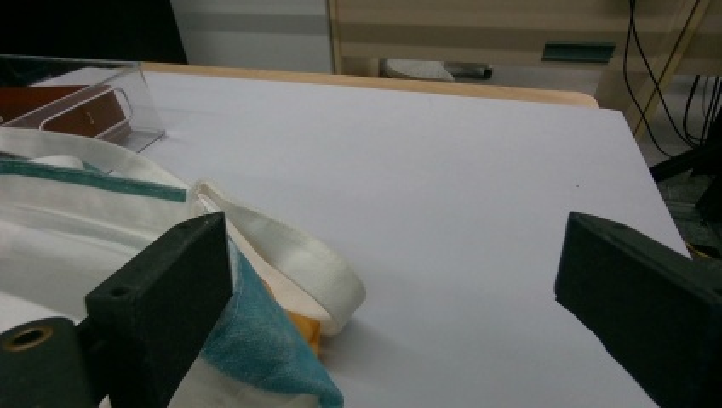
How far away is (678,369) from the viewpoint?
6.3 cm

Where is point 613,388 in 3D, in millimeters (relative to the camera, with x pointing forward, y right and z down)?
(171, 118, 86)

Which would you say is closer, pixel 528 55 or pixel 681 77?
pixel 528 55

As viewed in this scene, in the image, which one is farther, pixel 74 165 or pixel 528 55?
pixel 528 55

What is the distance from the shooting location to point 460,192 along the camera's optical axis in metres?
0.295

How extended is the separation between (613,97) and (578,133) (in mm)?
1190

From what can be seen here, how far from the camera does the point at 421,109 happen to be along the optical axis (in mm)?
419

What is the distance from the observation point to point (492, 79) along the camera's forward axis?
192.7cm

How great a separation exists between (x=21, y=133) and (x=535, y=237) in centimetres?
36.7

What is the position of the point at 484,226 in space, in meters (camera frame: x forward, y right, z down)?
(0.262, 0.088, 0.017)

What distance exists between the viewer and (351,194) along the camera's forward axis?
0.983 ft

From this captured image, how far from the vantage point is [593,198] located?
282 millimetres

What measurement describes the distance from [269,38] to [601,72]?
122.1 centimetres

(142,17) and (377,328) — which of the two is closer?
(377,328)

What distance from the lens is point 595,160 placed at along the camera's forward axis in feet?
1.057

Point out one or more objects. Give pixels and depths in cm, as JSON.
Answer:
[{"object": "white bag", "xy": [77, 211], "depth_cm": 21.8}]

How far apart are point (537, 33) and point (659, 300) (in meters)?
1.425

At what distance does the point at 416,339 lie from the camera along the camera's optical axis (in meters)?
0.196
